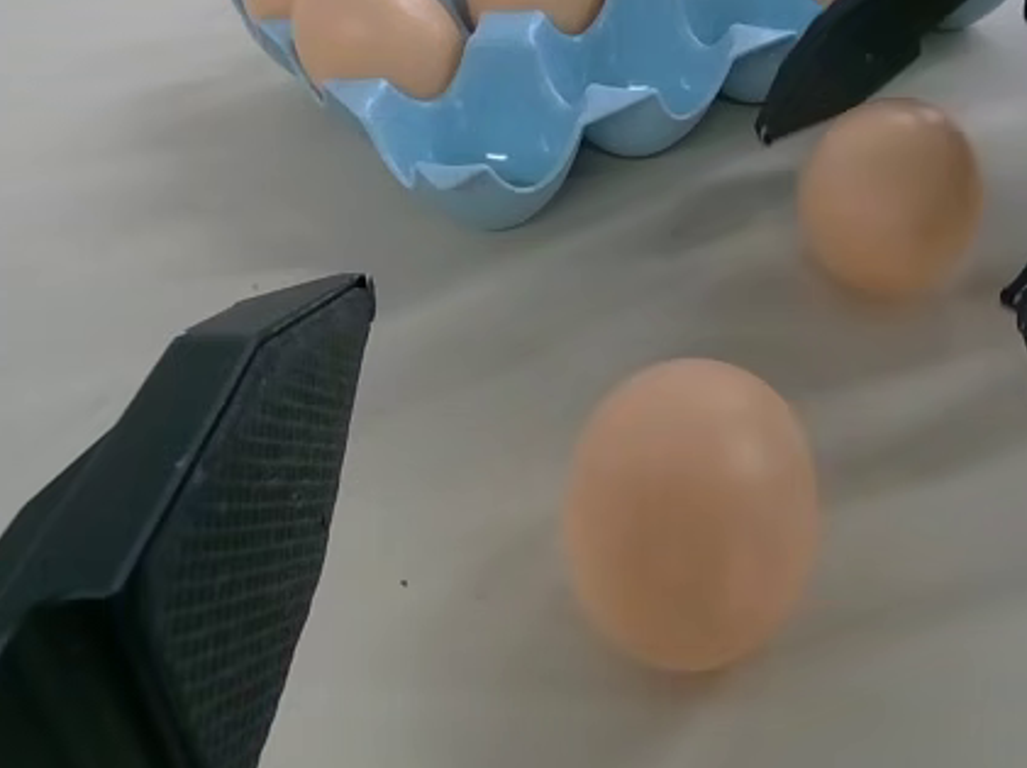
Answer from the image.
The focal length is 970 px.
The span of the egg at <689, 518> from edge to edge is 1.5 inches.
